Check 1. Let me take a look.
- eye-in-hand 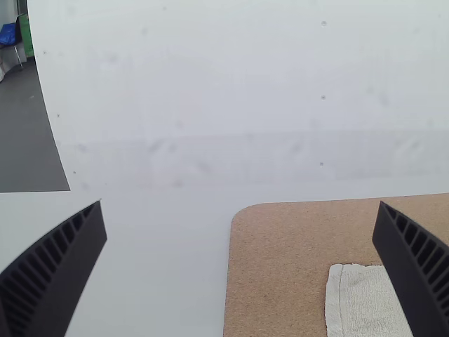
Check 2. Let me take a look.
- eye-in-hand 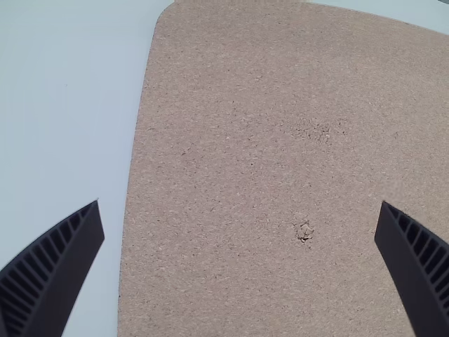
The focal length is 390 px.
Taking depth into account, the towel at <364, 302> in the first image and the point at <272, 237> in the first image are 12.8 centimetres apart.
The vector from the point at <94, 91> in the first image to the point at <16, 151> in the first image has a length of 188.3 centimetres.
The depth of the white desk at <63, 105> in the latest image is 26.6 centimetres.
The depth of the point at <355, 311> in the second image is 24.3 centimetres.
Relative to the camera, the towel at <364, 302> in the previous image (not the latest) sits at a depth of 32.1 centimetres.
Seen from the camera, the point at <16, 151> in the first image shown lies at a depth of 218.5 centimetres.
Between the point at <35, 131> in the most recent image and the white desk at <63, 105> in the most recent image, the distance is 3.1 centimetres.
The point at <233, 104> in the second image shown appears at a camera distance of 27.0 centimetres.
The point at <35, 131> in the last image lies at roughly 26.0 centimetres from the camera.
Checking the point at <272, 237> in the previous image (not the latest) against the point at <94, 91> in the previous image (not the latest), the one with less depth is the point at <272, 237> in the previous image (not the latest).
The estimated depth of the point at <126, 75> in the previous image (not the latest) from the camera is 72.1 centimetres.
